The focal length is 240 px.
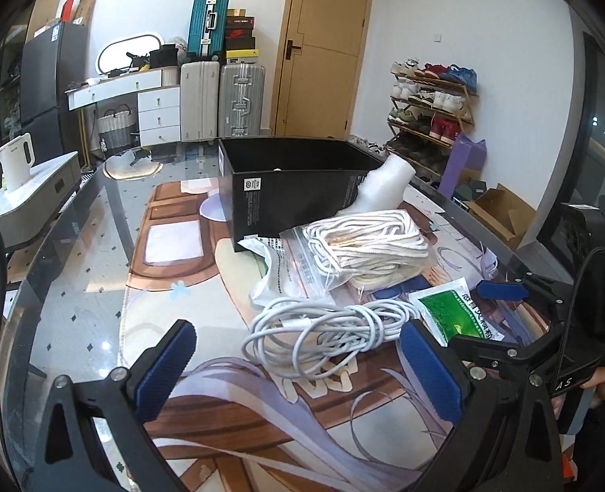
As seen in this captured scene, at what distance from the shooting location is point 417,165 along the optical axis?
1.603m

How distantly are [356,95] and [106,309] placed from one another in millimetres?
2900

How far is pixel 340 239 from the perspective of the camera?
0.188 m

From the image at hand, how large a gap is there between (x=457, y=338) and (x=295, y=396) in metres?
0.111

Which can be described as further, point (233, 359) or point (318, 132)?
point (318, 132)

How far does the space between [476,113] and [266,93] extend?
186.5 cm

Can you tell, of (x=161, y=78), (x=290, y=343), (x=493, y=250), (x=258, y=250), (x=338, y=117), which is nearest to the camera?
(x=290, y=343)

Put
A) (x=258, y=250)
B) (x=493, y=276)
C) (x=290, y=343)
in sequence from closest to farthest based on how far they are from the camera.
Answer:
1. (x=290, y=343)
2. (x=258, y=250)
3. (x=493, y=276)

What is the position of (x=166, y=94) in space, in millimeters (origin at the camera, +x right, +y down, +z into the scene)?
(-1017, -1141, 1358)

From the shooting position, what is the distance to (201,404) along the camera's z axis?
0.105 metres

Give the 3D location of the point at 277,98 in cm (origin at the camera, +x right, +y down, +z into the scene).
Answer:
(-24.1, -147.0, 211.0)

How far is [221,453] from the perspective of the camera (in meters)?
0.085

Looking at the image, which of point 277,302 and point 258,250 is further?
point 258,250

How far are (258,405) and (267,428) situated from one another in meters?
0.015

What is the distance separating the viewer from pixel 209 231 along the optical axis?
230 millimetres

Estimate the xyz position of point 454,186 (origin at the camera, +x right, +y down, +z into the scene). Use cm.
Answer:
(93.0, -36.6, 125.9)

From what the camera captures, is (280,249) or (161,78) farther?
(161,78)

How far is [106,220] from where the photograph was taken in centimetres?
22.8

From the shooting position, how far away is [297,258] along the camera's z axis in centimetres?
18.8

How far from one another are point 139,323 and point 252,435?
107 mm

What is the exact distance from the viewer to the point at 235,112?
1.628m

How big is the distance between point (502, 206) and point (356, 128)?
1876 mm

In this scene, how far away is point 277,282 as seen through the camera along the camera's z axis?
0.566 feet
